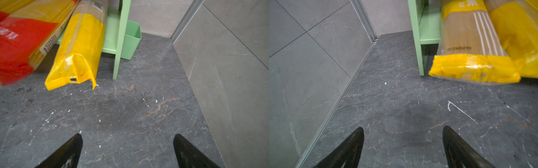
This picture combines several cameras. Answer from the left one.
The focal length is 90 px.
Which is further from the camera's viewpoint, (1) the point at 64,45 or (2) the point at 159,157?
(2) the point at 159,157

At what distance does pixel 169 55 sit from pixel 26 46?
502 millimetres

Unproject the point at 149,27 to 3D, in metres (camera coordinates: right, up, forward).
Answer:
(0.113, 0.302, 0.544)

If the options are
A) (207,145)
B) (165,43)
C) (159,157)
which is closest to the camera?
(159,157)

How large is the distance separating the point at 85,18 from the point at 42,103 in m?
0.225

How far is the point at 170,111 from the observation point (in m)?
0.324

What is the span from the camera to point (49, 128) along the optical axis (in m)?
0.222

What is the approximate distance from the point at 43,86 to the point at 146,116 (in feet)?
1.010

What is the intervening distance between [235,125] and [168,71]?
28.2cm

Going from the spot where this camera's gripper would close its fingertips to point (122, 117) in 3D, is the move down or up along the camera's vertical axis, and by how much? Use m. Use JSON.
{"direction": "down", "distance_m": 0.039}

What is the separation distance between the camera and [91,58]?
15.0cm

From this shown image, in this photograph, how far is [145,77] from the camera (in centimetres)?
37.2

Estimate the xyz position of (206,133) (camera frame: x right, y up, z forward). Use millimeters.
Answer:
(262, -154, 318)

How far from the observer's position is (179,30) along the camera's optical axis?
0.541 metres

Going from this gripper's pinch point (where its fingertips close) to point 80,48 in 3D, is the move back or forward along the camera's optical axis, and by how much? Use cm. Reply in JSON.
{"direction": "forward", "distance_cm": 5.0}

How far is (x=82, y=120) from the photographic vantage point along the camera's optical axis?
0.247 metres

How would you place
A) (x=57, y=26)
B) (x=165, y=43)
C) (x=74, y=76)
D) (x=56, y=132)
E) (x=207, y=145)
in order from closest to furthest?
1. (x=74, y=76)
2. (x=57, y=26)
3. (x=56, y=132)
4. (x=207, y=145)
5. (x=165, y=43)

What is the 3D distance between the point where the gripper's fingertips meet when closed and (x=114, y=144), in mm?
175

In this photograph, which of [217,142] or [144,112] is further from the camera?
[217,142]

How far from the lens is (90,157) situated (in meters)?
0.216

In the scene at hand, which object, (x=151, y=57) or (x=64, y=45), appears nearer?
(x=64, y=45)

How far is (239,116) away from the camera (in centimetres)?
31.3

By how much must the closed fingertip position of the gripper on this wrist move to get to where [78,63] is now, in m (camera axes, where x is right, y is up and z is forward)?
(-0.076, 0.080, 0.045)

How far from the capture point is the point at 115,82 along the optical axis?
32.6cm

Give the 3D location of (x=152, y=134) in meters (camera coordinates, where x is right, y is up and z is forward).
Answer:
(0.067, -0.138, 0.273)

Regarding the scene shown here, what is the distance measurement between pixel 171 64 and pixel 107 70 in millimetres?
302

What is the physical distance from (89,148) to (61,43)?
0.217 metres
